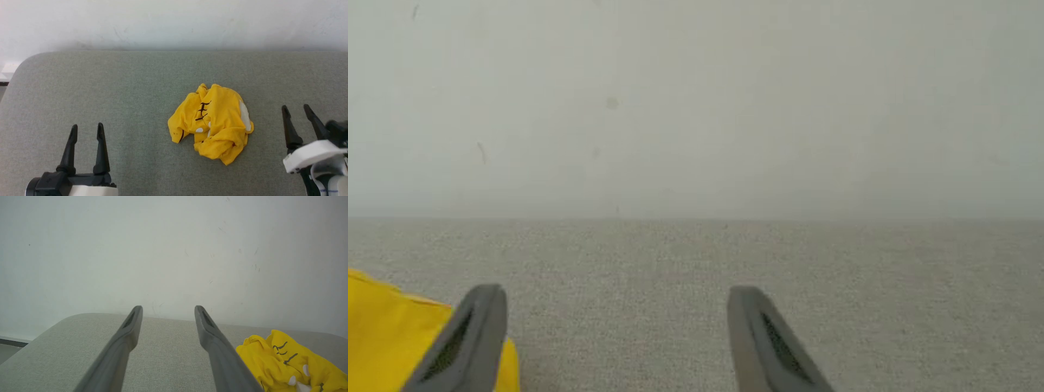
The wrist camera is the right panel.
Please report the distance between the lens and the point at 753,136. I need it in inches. The camera is 20 inches from the point at 753,136.
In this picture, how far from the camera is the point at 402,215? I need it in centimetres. About 55 centimetres from the camera.
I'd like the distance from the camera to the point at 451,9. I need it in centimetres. Estimated at 44 centimetres.
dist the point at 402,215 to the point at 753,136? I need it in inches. Just about 14 inches.
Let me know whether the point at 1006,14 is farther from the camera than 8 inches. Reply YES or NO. YES
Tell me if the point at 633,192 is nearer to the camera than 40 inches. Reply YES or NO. YES
